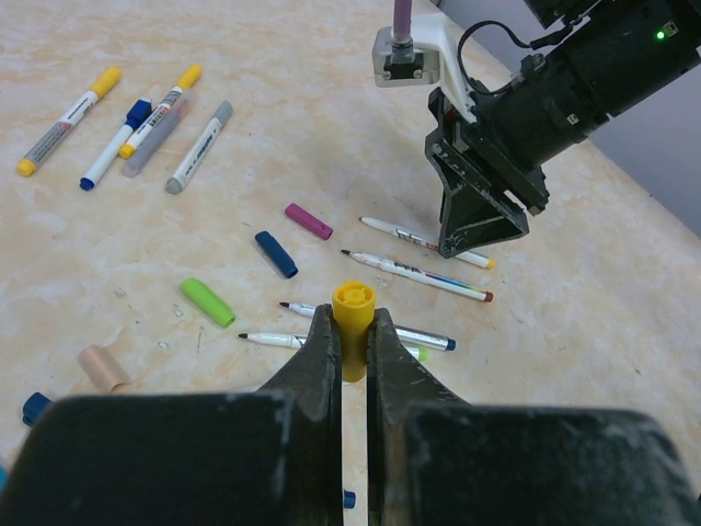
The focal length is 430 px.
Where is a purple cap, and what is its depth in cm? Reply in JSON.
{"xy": [296, 213], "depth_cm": 35.3}
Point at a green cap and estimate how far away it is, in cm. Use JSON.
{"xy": [200, 295], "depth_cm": 28.5}
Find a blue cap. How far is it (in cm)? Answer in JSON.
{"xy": [37, 402], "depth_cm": 22.3}
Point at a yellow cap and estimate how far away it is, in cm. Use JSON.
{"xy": [107, 79], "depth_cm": 37.4}
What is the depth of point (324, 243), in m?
0.35
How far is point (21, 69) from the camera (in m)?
0.36
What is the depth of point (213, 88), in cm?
42.7
